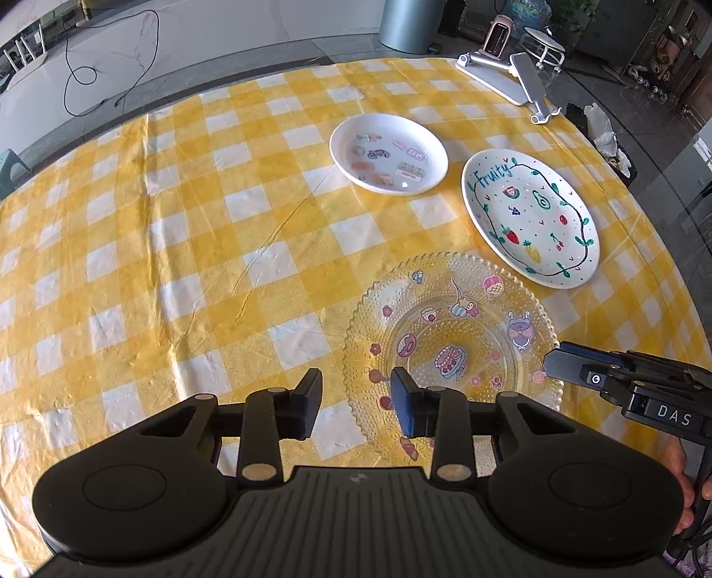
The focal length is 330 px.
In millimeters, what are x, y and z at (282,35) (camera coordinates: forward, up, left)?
(1007, 1056, 301)

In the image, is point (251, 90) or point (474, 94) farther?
point (474, 94)

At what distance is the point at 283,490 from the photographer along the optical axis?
5.4 cm

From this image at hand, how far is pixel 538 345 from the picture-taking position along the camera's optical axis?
0.203m

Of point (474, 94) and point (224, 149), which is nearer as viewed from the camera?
point (224, 149)

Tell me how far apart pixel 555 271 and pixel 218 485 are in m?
0.262

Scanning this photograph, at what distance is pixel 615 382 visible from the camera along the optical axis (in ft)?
0.461

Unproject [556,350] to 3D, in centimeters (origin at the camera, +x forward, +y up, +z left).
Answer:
(18.0, -3.3, -12.5)

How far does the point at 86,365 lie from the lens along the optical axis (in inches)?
6.56

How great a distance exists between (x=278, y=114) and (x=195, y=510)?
0.313m

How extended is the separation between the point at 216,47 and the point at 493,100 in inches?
46.05

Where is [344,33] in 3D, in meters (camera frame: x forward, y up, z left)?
(1.112, 1.149, 0.054)

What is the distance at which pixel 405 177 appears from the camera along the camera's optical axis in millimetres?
252

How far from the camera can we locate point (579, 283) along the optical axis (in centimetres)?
22.4

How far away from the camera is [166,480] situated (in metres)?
0.051

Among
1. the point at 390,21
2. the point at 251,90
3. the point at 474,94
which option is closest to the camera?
the point at 251,90

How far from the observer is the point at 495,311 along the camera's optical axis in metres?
0.214

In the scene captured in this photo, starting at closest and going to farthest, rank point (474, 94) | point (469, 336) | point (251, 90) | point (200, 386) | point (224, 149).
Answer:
point (200, 386) → point (469, 336) → point (224, 149) → point (251, 90) → point (474, 94)

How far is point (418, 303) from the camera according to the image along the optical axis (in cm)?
21.1

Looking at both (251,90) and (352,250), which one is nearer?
(352,250)

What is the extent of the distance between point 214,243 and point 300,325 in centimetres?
8.5

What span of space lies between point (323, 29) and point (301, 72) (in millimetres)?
1150

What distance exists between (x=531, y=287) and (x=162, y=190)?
0.302 metres
